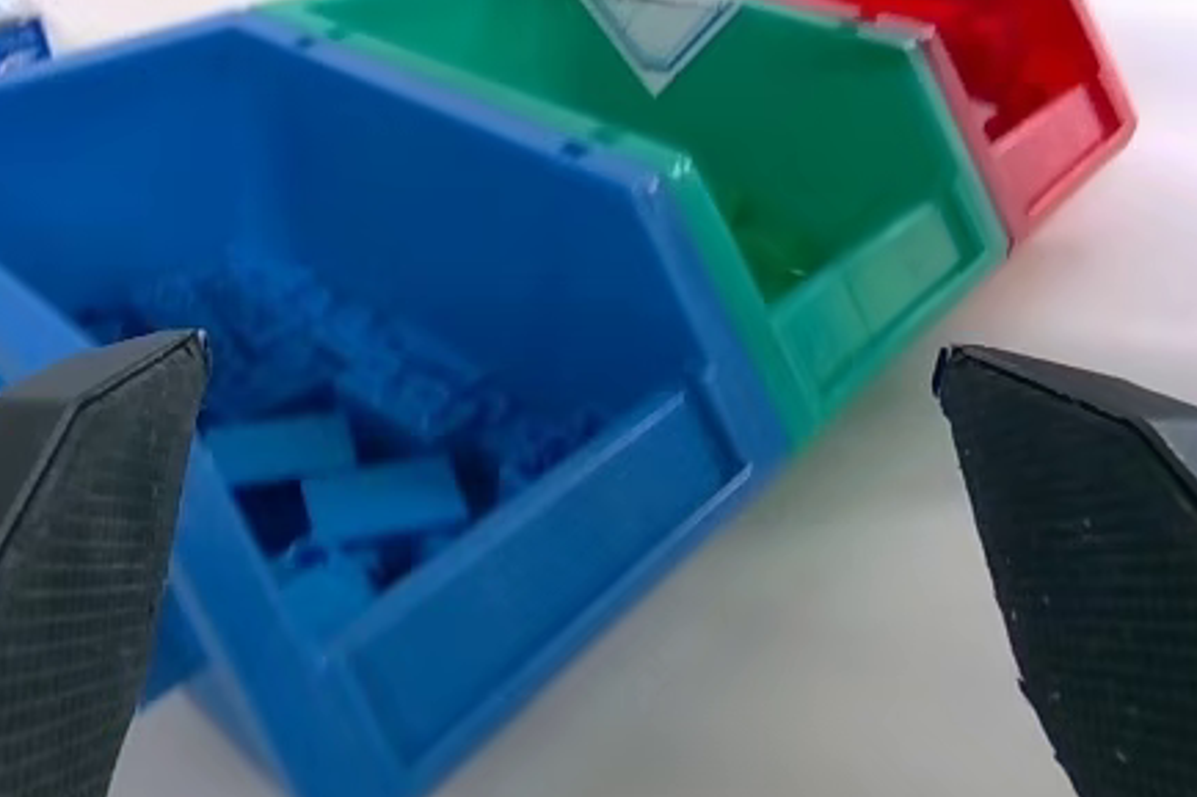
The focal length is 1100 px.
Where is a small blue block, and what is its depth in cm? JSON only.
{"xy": [398, 497], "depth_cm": 22.4}
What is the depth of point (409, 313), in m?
0.28
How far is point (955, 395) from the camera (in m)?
0.10
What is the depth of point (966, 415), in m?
0.10
